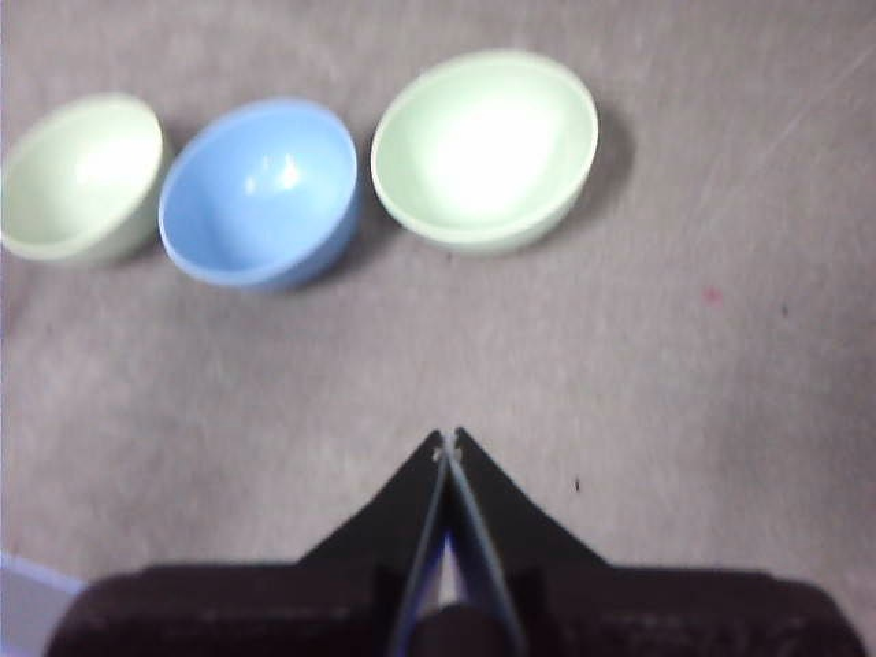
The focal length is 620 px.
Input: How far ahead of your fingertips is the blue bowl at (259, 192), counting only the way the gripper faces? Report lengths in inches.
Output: 13.2 in.
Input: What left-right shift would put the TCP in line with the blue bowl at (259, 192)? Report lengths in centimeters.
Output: Left by 13.6 cm.
